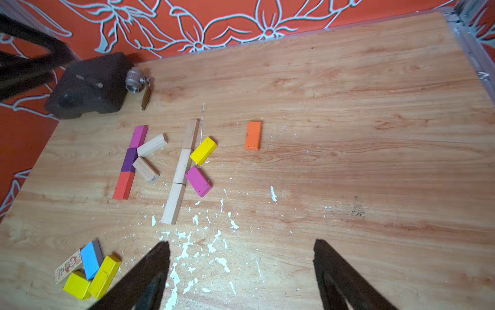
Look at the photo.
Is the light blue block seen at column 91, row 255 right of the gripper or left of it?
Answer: left
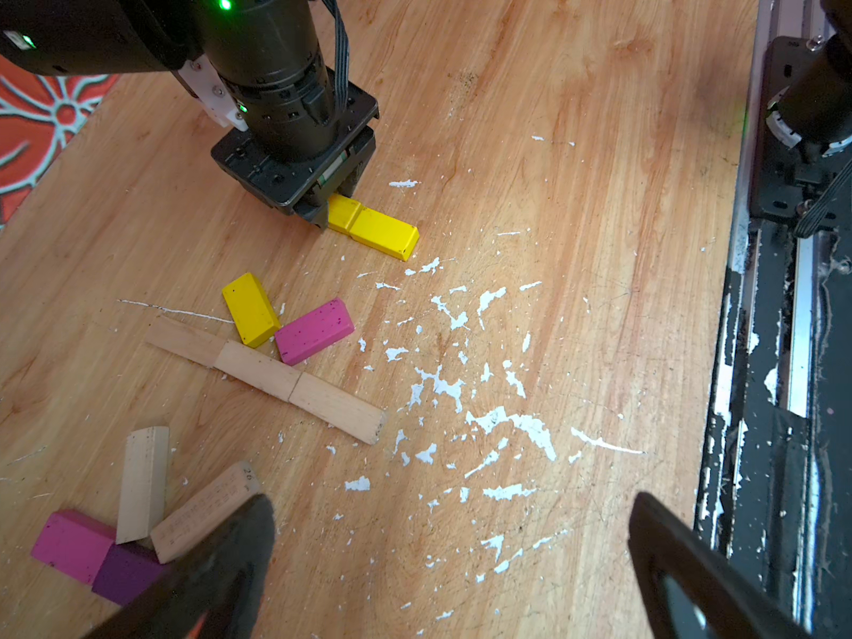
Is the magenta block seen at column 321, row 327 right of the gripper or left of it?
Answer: left
